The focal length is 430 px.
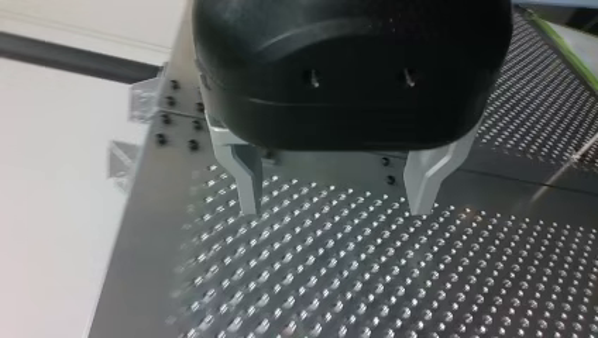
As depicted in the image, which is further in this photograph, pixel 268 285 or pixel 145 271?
pixel 268 285

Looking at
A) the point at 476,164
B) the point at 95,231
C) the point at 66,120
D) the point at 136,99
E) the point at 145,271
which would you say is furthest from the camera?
the point at 476,164

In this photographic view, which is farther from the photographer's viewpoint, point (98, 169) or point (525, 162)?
point (525, 162)

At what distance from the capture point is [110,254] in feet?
1.027

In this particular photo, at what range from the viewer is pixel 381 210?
431 mm

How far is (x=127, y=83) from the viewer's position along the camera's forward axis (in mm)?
518

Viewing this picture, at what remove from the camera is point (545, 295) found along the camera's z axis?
1.372ft

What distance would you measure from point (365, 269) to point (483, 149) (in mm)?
297

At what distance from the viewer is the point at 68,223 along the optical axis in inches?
13.92

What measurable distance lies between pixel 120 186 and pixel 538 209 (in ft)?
1.534

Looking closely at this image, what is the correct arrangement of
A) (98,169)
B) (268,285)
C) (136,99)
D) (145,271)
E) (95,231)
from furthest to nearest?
(136,99) → (98,169) → (95,231) → (268,285) → (145,271)

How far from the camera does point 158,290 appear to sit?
0.304 m

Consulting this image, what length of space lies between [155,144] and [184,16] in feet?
0.868

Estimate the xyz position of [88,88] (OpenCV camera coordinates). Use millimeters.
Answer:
(-243, -106, 484)

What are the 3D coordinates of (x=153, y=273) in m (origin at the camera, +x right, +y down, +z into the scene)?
(-0.109, 0.067, 0.312)

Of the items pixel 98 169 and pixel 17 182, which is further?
pixel 98 169

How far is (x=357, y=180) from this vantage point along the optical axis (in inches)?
17.80

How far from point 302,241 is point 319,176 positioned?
88 millimetres

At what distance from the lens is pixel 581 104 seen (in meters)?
0.789

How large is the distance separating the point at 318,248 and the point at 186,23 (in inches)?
14.42

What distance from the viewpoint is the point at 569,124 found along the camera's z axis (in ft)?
2.338

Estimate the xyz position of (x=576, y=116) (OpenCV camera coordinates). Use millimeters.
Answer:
(472, -115, 745)

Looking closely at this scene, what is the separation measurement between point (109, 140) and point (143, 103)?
0.307 ft
